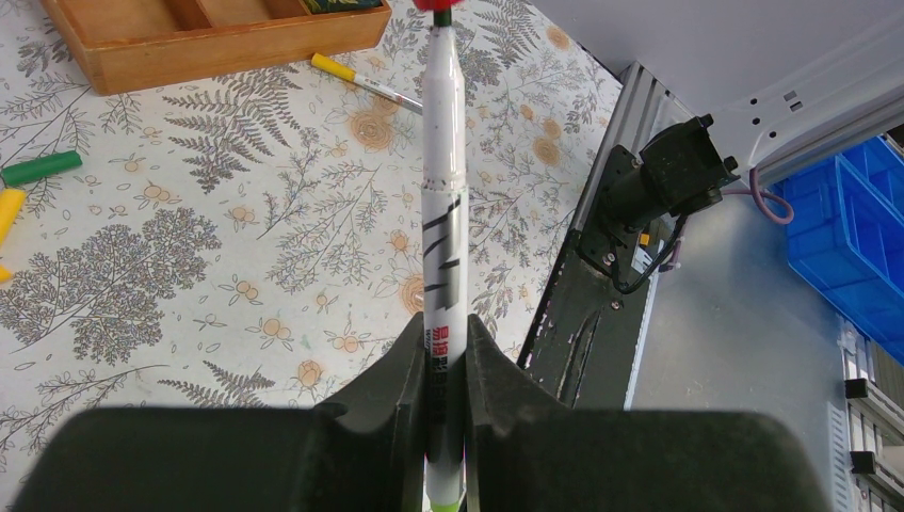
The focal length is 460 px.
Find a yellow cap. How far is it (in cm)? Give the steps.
Position in the image: (321, 61)
Opposite edges: (312, 57), (354, 78)
Size in pixels = sqrt((354 - 312)^2 + (78 - 57)^2) = 47 px
Physical size: about 4.2 cm
Distance from the camera = focal length * physical size / size in pixels = 460 * 4.2 / 47 = 41.1 cm
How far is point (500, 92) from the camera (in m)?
0.556
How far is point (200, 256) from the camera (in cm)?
33.5
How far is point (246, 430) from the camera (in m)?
0.033
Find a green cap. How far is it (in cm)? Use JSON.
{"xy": [23, 173], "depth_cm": 29.4}
